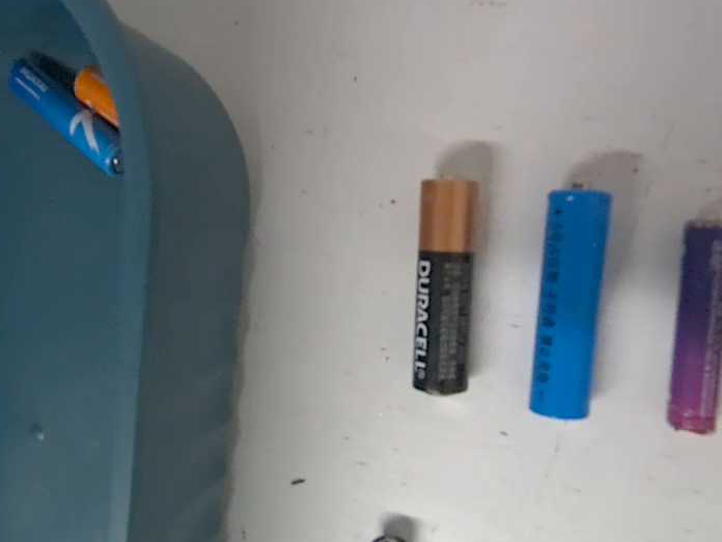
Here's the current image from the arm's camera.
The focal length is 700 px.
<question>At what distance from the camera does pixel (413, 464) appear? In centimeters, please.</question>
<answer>18.2 cm</answer>
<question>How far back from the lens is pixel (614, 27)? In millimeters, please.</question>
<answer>165 mm</answer>
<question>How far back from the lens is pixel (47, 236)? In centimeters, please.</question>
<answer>21.1 cm</answer>
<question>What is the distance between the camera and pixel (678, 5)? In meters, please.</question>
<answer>0.161 m</answer>
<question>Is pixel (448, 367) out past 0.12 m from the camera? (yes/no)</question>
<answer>yes</answer>
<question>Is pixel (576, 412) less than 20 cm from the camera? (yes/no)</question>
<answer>yes</answer>
